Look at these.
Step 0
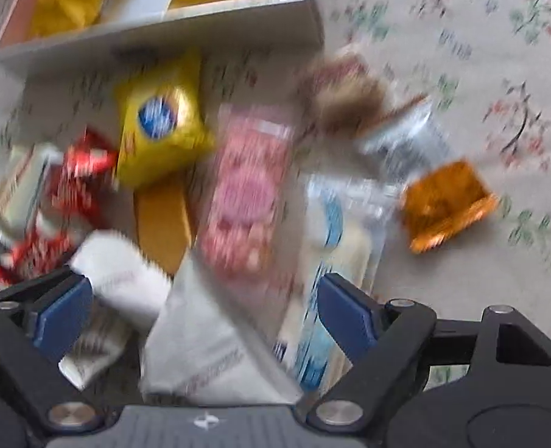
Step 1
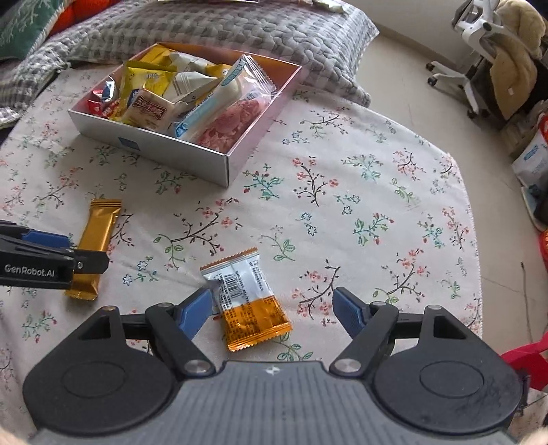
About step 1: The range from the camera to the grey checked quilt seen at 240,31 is 29.5 cm.
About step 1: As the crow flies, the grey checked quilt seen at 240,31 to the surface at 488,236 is 102.6 cm.
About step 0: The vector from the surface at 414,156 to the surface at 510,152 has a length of 5.9 cm.
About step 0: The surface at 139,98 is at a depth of 25.7 cm.
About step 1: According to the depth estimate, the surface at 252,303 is 18.7 cm from the camera.
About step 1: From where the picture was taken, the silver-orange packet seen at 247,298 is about 18.7 cm away.
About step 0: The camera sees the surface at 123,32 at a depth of 25.3 cm.
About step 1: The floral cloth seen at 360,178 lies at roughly 26.8 cm from the camera.
